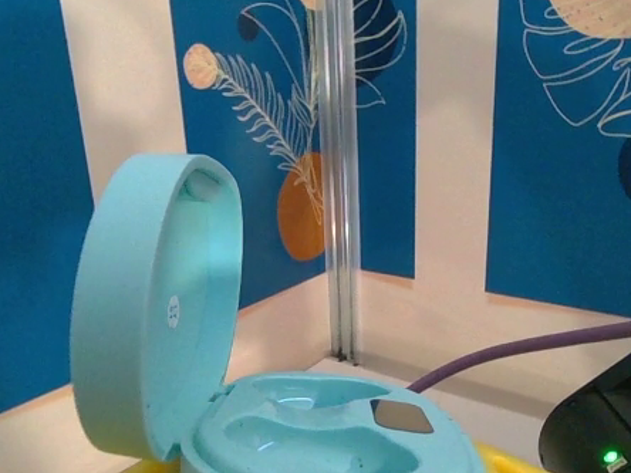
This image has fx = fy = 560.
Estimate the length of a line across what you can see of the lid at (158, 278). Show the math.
True size ≈ 3.6 cm
Endpoints: (138, 456), (172, 155)
Apparent size = √((172 − 138)² + (456 − 155)²) = 303 px
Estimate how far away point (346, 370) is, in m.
0.84
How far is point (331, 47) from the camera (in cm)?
80.3
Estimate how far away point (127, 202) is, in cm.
6.2
